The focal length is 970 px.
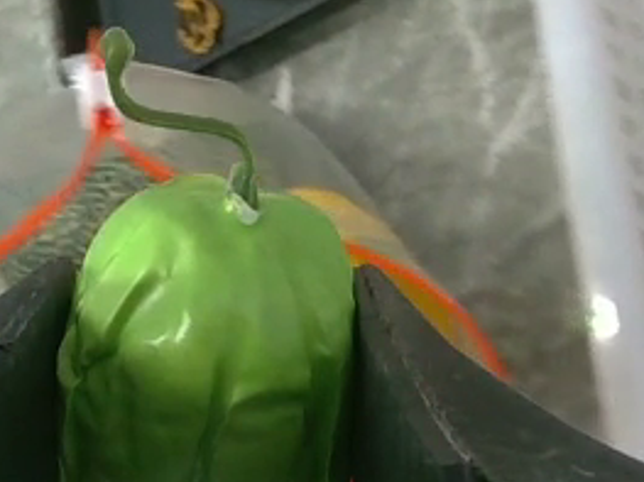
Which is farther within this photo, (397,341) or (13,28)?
(13,28)

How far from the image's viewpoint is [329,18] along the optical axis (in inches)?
16.67

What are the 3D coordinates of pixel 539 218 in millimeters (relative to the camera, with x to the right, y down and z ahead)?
(79, -9, 361)

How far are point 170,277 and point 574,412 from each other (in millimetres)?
257

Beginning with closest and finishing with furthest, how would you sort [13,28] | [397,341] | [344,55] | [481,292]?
1. [397,341]
2. [481,292]
3. [344,55]
4. [13,28]

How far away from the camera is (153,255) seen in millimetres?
120

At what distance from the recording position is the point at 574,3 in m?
0.26

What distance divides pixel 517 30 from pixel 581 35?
12.6 cm

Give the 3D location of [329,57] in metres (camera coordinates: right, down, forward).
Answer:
(0.003, -0.081, 0.421)

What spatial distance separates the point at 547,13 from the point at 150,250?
0.560 feet

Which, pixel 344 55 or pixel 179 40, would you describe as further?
pixel 179 40

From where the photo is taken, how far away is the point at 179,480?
120mm

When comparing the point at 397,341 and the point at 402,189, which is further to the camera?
the point at 402,189

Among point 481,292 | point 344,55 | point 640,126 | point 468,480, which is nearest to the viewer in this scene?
point 468,480

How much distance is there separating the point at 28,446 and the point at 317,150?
21.8 centimetres

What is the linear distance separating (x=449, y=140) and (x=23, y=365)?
29.2 centimetres

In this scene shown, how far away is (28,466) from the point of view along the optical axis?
11.5 centimetres

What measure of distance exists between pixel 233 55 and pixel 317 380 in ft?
1.10

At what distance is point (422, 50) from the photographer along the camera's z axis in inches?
15.62

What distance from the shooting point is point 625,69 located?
259 mm

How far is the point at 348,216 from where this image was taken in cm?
30.3

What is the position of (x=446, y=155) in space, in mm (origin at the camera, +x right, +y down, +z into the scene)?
(49, -34, 385)

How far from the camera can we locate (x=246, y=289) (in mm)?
118
